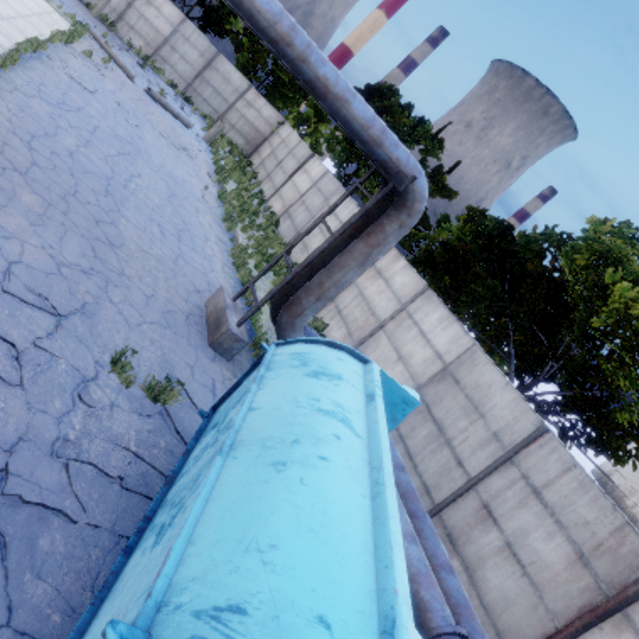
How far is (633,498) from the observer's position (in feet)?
245

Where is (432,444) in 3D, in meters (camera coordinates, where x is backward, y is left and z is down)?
(-13.37, -2.45, 2.73)

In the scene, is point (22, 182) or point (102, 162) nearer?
point (22, 182)

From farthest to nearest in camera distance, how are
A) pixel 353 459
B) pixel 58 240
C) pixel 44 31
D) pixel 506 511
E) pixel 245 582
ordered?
pixel 44 31, pixel 506 511, pixel 58 240, pixel 353 459, pixel 245 582

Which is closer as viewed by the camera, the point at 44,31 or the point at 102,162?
the point at 102,162

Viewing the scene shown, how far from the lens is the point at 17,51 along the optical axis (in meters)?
12.1

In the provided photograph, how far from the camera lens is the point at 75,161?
1153 centimetres

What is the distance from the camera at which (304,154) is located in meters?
28.9

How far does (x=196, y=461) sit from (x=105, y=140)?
38.5 ft

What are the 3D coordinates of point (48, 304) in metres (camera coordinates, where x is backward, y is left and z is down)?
(-7.33, 3.92, -0.22)

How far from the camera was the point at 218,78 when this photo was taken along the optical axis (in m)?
32.7

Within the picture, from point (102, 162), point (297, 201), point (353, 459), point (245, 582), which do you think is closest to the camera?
point (245, 582)

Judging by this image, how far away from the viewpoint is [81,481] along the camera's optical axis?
19.2 ft

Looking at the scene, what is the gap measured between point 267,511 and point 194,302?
8.38 metres

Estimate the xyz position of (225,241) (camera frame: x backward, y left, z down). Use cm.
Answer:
(-1707, 311, -256)

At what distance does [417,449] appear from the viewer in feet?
44.6

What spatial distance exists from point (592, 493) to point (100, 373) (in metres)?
8.58

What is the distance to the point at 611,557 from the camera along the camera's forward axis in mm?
9954

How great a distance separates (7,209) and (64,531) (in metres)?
5.35

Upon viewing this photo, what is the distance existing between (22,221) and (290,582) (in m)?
7.38

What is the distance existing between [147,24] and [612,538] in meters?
32.9

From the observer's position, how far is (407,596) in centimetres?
372

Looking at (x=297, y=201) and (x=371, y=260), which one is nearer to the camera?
(x=371, y=260)
